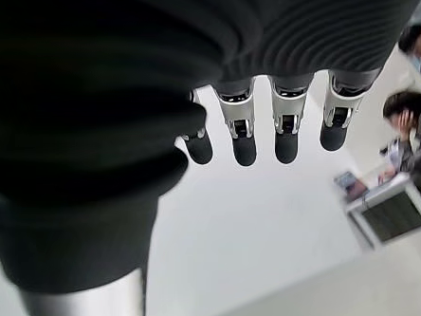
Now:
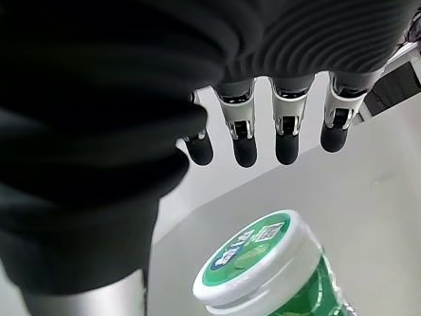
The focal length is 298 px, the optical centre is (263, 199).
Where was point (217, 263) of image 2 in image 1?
out of view
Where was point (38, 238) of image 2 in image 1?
on the gripper
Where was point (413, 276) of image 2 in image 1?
out of view
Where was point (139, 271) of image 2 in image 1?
on the gripper
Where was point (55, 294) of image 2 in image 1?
on the gripper
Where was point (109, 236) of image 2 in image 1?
on the gripper
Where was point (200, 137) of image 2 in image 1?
on the gripper
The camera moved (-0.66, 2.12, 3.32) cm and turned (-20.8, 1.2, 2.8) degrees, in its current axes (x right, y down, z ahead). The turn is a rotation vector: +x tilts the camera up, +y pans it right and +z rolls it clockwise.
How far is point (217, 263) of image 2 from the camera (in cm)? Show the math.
In image 1: out of view, so can't triangulate
Depth ≈ 13.1 cm
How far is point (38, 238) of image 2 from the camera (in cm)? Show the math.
In image 1: it moves with the camera, so can't triangulate
Depth ≈ 5.8 cm
